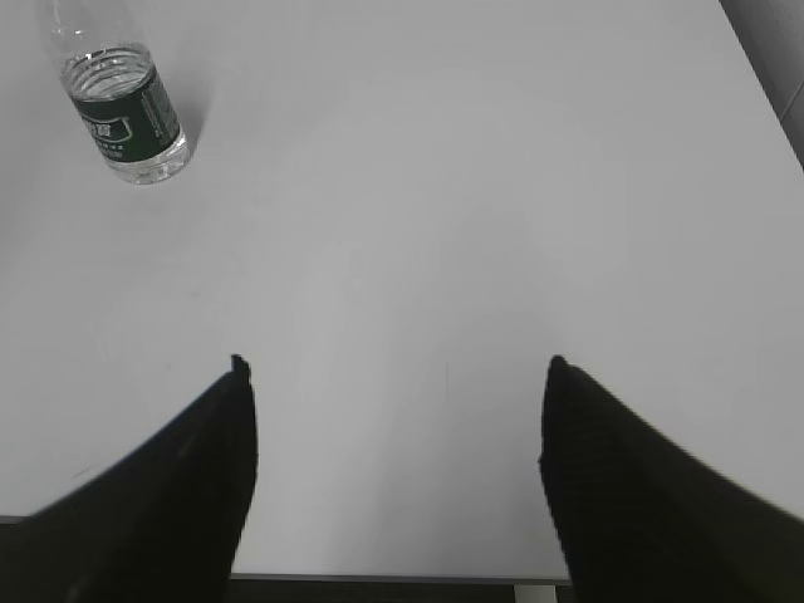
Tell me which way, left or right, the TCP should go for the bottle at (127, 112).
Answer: Confirmed: left.
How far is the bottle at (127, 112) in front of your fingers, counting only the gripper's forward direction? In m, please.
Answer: Roughly 0.318 metres.
